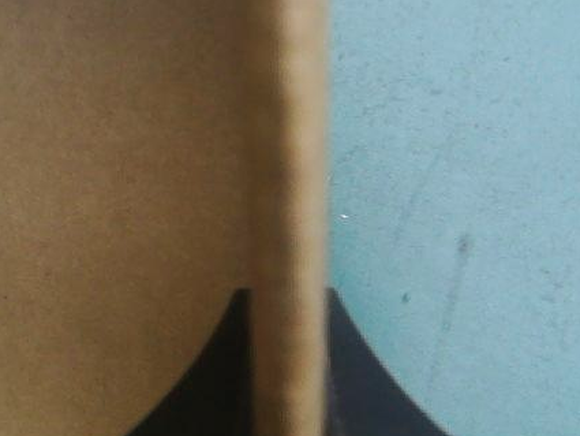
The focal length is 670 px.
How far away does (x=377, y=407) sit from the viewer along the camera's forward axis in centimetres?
8.4

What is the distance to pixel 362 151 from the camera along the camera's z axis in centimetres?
33.4

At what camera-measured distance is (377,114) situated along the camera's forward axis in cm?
33.5

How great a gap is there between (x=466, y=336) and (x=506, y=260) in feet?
0.136

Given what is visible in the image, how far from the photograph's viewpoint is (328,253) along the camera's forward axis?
32.9 cm

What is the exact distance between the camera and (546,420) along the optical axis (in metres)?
0.324

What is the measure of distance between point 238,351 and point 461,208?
25.3 cm

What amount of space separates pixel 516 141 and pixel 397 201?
0.066m

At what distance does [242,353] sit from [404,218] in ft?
0.800

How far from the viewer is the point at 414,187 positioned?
33.2 centimetres

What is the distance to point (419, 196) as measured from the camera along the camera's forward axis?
1.090 ft

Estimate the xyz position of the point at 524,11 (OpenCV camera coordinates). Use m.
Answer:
(0.119, -0.104, 0.338)

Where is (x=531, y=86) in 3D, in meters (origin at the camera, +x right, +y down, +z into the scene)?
(0.120, -0.065, 0.335)

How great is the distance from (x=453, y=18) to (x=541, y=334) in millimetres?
159

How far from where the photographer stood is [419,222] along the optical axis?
1.087 feet

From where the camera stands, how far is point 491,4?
0.338 m

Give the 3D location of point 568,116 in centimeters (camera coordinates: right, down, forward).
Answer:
(13.7, -5.0, 33.4)

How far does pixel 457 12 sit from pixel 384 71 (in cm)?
4.9
